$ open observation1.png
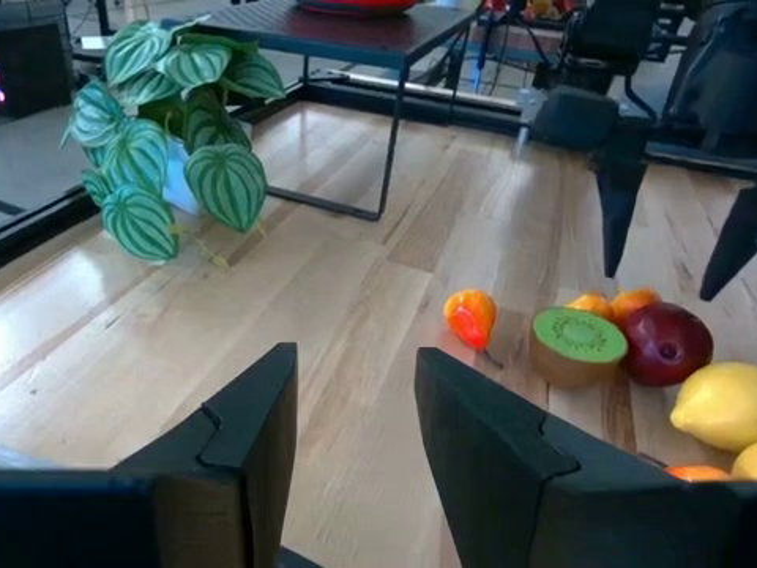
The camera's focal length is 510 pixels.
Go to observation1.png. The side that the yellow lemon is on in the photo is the right.
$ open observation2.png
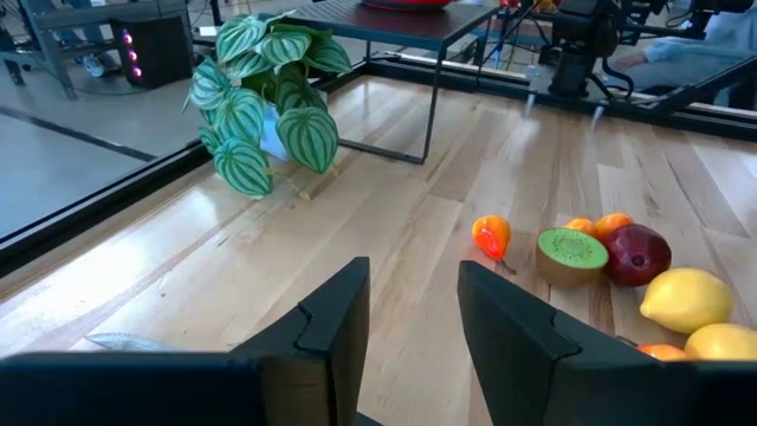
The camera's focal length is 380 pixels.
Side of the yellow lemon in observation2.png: right.
